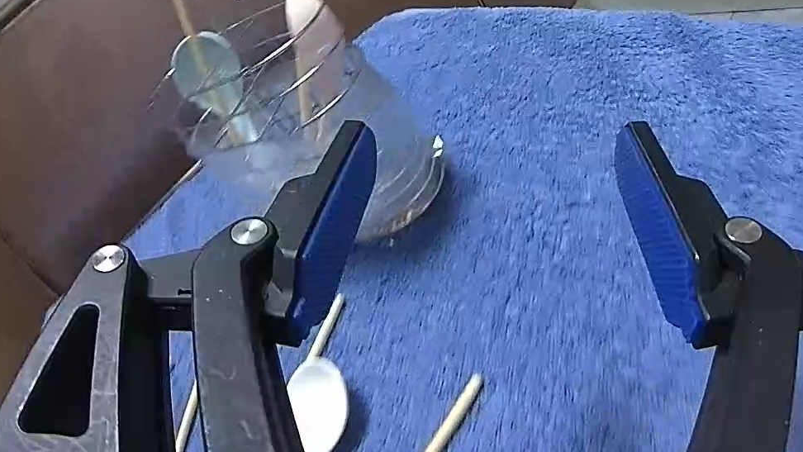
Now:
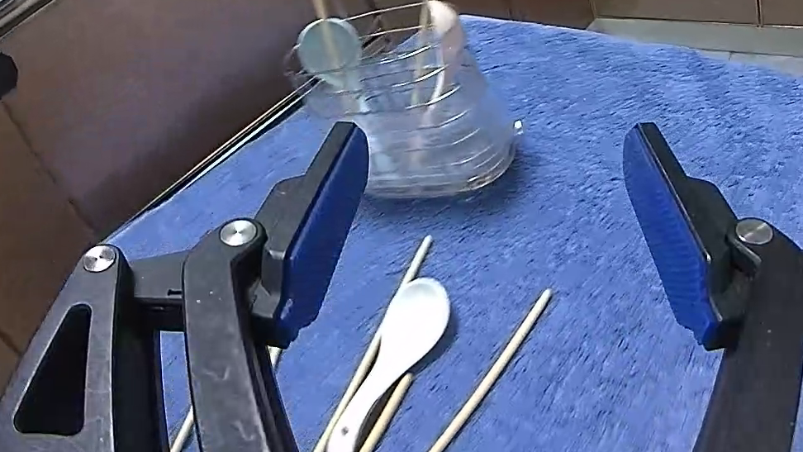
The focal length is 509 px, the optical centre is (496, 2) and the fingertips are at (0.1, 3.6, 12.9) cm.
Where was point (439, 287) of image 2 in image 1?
[334, 369]
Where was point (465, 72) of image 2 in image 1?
[348, 79]
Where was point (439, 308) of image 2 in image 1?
[336, 397]
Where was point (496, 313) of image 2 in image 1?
[416, 403]
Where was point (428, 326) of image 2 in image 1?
[326, 422]
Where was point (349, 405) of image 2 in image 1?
out of view
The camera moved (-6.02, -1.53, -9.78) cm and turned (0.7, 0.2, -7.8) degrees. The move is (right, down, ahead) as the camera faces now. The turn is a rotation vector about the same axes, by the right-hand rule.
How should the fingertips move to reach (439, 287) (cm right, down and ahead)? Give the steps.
Same point in image 1: (334, 369)
Lens distortion: too large to triangulate
Estimated depth ≈ 27.3 cm
Right of the camera ≈ -3.5 cm
Down from the camera ≈ 17.3 cm
Offset = (right, down, depth) - fingertips = (-3.5, 17.3, 27.3) - (0.1, 3.6, 12.9) = (-3.6, 13.7, 14.4) cm
Between the fingers? no
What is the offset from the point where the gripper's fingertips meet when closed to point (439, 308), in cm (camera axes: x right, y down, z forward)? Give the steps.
Same point in image 1: (336, 397)
Lens distortion: too large to triangulate
Estimated depth ≈ 26.2 cm
Right of the camera ≈ -3.4 cm
Down from the camera ≈ 18.2 cm
Offset = (right, down, depth) - fingertips = (-3.4, 18.2, 26.2) - (0.1, 3.6, 12.9) = (-3.5, 14.6, 13.3) cm
Between the fingers? no
